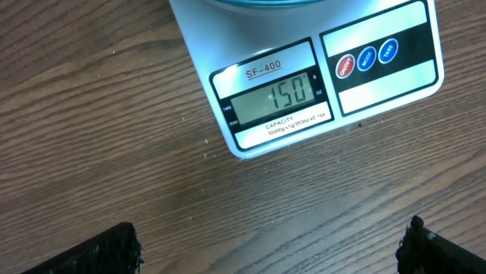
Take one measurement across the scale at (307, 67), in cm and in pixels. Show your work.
True span ≈ 16.0 cm
Edge pixels: (197, 71), (443, 71)
Apparent span = 443 − 197 = 246 px
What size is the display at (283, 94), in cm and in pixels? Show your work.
True span ≈ 5.2 cm
Edge pixels: (235, 111), (311, 85)
Apparent span = √((311 − 235)² + (111 − 85)²) = 80 px
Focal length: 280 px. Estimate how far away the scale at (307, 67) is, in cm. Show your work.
Distance from the camera = focal length × true span ÷ apparent span = 280 × 16.0 ÷ 246 = 18.2 cm
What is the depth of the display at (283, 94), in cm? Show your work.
Distance from the camera = focal length × true span ÷ apparent span = 280 × 5.2 ÷ 80 = 18.2 cm
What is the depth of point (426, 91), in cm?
18.6
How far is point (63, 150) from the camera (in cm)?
20.3
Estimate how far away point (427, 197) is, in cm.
21.6
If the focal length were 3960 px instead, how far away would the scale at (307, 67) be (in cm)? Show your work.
Distance from the camera = focal length × true span ÷ apparent span = 3960 × 16.0 ÷ 246 = 257.6 cm
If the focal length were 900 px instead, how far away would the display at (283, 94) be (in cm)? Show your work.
Distance from the camera = focal length × true span ÷ apparent span = 900 × 5.2 ÷ 80 = 58.5 cm
